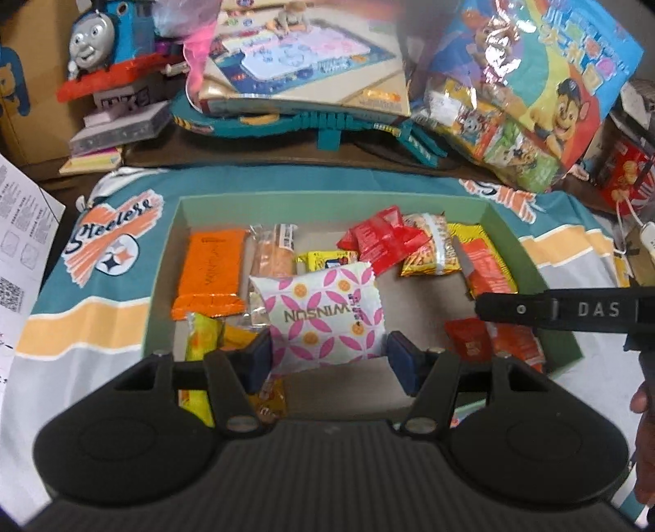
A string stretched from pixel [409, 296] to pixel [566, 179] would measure 0.70 meters.
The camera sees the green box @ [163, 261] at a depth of 0.24 meters.
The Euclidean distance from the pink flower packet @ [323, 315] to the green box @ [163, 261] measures 0.16 meters.
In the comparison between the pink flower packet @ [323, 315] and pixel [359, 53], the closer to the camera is the pink flower packet @ [323, 315].
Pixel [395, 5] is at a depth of 0.41 meters.
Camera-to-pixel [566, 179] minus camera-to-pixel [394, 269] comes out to 0.29 meters.
